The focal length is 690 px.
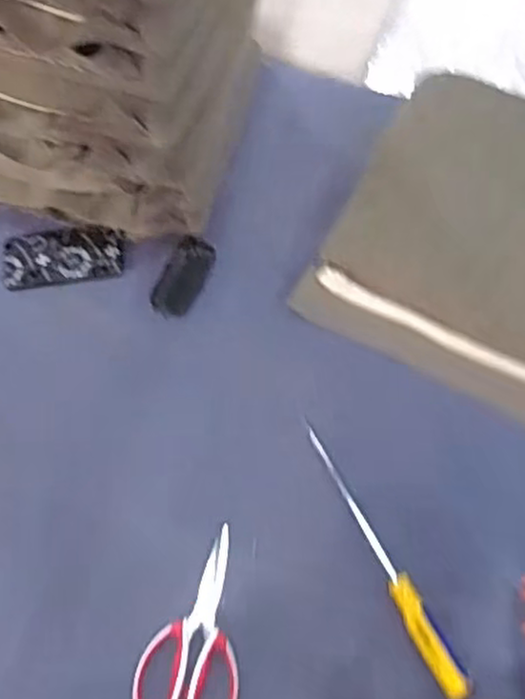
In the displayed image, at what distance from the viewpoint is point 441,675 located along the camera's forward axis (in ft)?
2.550

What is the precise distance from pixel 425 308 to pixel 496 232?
12.4cm

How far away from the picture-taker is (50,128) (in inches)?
27.53

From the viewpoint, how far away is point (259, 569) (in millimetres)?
807

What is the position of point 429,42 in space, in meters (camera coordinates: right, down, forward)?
(0.316, -0.587, 1.273)

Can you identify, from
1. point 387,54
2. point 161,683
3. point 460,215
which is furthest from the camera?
point 387,54

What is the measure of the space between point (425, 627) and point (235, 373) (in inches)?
13.08

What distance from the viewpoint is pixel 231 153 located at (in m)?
0.972

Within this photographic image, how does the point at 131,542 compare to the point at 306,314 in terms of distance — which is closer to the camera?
the point at 131,542

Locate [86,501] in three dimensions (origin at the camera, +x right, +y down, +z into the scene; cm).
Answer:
(-20.9, 17.2, 83.7)

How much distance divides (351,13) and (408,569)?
0.969m

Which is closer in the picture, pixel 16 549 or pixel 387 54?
pixel 16 549

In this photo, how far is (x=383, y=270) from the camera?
0.896 m

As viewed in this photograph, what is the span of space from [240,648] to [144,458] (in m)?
0.224

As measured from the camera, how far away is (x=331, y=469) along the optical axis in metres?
0.839

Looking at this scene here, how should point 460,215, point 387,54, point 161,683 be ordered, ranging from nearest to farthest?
point 161,683 → point 460,215 → point 387,54

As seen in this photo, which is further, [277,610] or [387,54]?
[387,54]

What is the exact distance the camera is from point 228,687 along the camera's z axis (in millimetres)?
768

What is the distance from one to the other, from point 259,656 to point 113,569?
18.2 cm

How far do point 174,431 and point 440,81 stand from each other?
60.4 centimetres

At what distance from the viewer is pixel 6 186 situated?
2.722 feet

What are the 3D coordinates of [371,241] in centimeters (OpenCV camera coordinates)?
(13.8, -14.4, 89.7)

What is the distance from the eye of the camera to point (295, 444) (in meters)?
0.843
